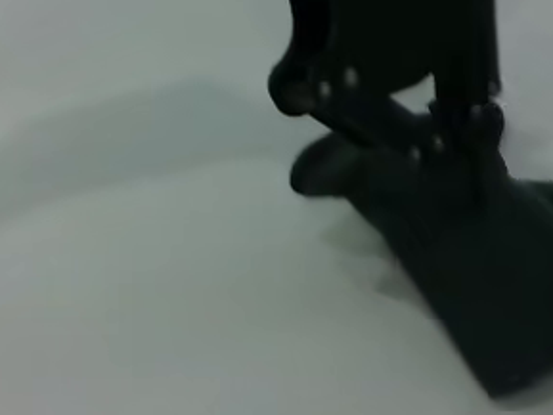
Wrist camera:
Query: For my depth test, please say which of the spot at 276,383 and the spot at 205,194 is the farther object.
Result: The spot at 205,194 lies farther out.
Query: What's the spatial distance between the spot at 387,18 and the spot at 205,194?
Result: It's about 149 millimetres.
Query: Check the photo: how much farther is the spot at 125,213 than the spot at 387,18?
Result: Roughly 122 millimetres.
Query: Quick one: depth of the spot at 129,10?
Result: Approximately 577 millimetres.
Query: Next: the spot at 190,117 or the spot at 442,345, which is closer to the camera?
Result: Closer: the spot at 442,345
